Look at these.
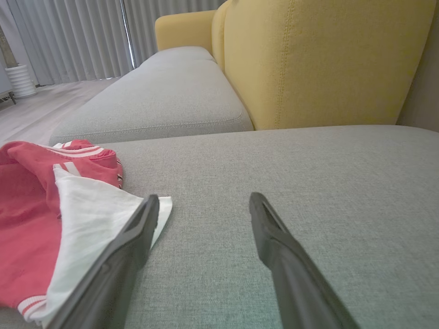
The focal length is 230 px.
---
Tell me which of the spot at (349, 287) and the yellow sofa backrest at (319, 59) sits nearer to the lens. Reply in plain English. Out of the spot at (349, 287) and the yellow sofa backrest at (319, 59), closest to the camera is the spot at (349, 287).
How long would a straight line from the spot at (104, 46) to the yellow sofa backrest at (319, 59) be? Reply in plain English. distance from the spot at (104, 46) to the yellow sofa backrest at (319, 59) is roughly 368.0 cm
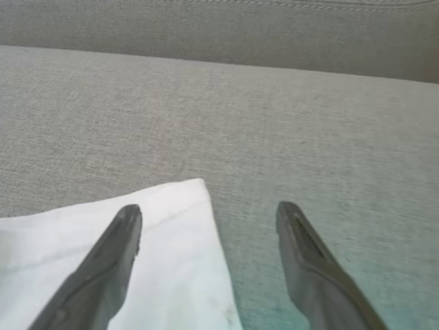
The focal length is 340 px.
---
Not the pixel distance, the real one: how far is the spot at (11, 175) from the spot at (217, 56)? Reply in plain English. The actual distance between the spot at (11, 175) and the spot at (217, 56) is close to 24.0 cm.
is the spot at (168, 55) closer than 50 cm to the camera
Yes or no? yes
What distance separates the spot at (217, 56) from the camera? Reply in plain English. Relative to the camera, the spot at (217, 56) sits at a depth of 34.4 cm.
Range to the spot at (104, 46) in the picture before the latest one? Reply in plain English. From the look of it, the spot at (104, 46) in the picture before the latest one is 324.8 cm from the camera.
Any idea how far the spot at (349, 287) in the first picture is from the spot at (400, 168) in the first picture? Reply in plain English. The spot at (400, 168) in the first picture lies at a distance from the spot at (349, 287) in the first picture of about 18.8 cm.
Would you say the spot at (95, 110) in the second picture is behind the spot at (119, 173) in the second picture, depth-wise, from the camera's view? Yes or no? yes
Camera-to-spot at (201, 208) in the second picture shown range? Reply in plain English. The camera sees the spot at (201, 208) in the second picture shown at a depth of 13.7 cm.
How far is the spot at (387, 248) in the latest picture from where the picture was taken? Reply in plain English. From the lens, the spot at (387, 248) in the latest picture is about 13.1 cm away.
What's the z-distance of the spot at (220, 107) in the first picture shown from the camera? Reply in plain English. The depth of the spot at (220, 107) in the first picture shown is 61.2 cm.
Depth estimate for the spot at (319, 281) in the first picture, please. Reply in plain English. The camera's distance to the spot at (319, 281) in the first picture comes out to 6.4 cm.
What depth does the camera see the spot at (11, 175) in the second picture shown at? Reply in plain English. The z-distance from the camera to the spot at (11, 175) in the second picture shown is 15.7 cm.
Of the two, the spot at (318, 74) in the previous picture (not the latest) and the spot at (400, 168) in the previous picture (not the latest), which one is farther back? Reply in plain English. Measured from the camera, the farther of the spot at (318, 74) in the previous picture (not the latest) and the spot at (400, 168) in the previous picture (not the latest) is the spot at (318, 74) in the previous picture (not the latest).
